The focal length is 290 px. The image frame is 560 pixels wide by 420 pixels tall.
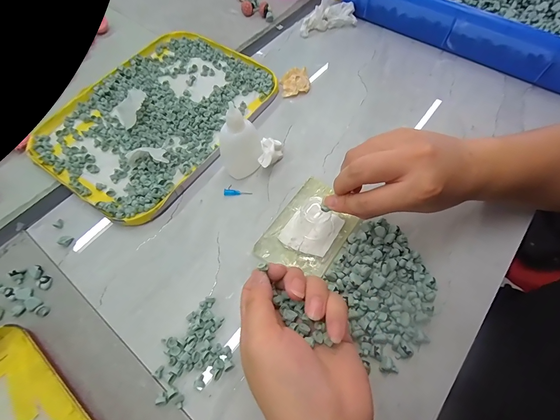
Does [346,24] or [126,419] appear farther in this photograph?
[346,24]

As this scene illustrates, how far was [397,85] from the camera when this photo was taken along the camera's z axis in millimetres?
391

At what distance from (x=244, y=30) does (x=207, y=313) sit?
424mm

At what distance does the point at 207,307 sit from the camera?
261 mm

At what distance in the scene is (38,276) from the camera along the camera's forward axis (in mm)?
278

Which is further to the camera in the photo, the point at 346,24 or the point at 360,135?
the point at 346,24

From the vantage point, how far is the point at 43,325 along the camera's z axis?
259 mm

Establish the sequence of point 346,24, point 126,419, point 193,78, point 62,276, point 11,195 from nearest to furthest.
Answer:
point 126,419, point 62,276, point 11,195, point 193,78, point 346,24

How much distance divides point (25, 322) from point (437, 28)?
0.582 m

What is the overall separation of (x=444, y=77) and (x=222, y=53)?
1.016 feet

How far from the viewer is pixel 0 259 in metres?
0.289

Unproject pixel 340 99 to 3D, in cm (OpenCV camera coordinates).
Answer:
(7.9, -14.5, 38.4)

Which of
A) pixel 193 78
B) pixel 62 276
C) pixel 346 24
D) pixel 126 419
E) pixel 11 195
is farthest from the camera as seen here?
pixel 346 24

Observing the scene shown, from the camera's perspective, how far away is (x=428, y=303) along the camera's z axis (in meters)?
0.254

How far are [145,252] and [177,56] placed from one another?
0.287 metres

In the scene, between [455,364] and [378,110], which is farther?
[378,110]

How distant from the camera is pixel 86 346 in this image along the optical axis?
0.252 m

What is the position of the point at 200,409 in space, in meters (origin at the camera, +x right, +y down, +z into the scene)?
(-0.062, 0.157, 0.230)

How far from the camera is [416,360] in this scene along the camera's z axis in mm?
242

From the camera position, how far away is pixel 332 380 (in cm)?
16.7

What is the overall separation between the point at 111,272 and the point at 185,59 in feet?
1.000

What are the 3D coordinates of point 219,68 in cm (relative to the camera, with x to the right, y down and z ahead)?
(-8.5, -19.6, 40.7)

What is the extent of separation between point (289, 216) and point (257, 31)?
1.084 feet
